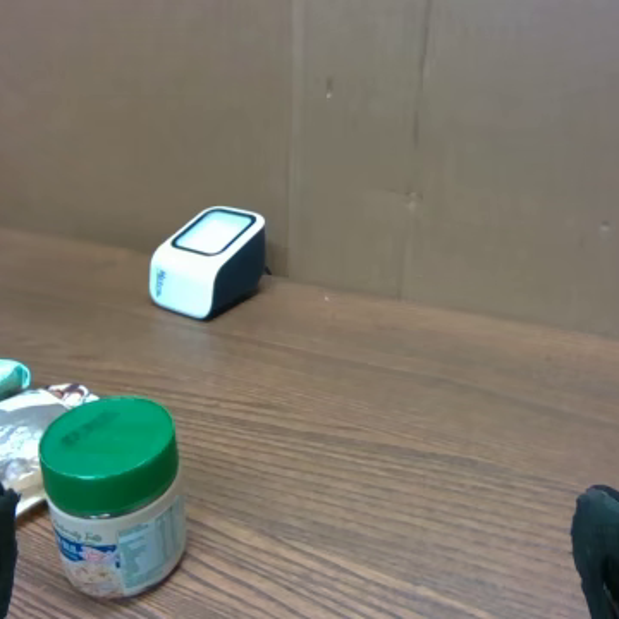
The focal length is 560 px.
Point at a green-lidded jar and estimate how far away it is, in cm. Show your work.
Position in the image: (109, 449)
Endpoints: (50, 506), (179, 488)
Span in the image = sqrt((179 - 50)^2 + (506 - 488)^2) = 130 px
True span: about 6.0 cm
Depth = focal length * true span / span in the image = 560 * 6.0 / 130 = 25.8 cm
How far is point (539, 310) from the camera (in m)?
0.59
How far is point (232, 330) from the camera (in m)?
0.56
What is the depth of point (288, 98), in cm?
62.2
